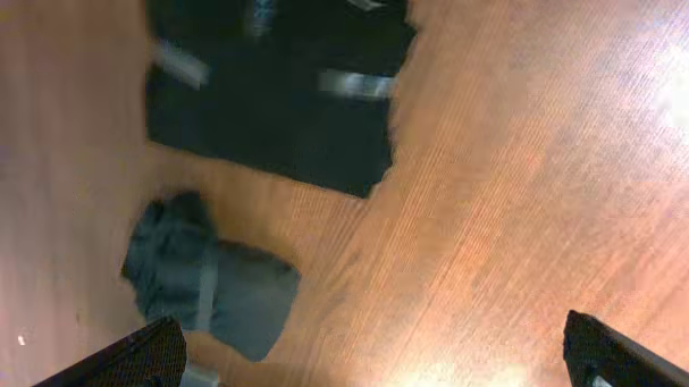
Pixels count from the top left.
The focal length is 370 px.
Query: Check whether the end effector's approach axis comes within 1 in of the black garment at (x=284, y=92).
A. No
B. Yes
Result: A
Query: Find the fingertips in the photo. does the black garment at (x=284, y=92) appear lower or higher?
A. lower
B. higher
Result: B
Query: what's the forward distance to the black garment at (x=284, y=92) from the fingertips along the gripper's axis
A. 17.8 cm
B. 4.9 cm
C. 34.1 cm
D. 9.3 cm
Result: A
